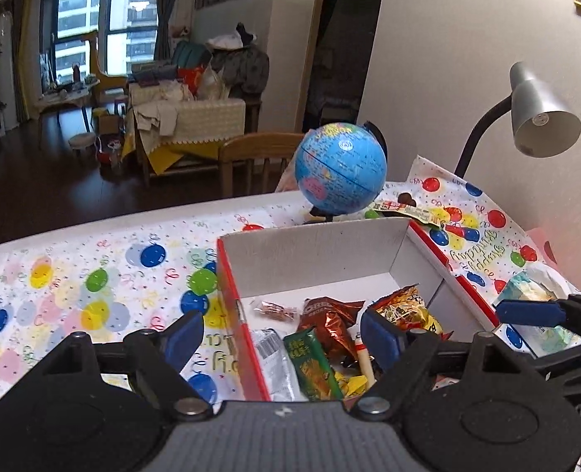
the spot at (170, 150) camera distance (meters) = 1.85
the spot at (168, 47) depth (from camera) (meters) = 3.68
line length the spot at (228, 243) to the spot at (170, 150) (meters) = 1.75
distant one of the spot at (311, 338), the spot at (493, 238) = spot at (493, 238)
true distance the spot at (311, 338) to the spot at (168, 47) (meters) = 4.78
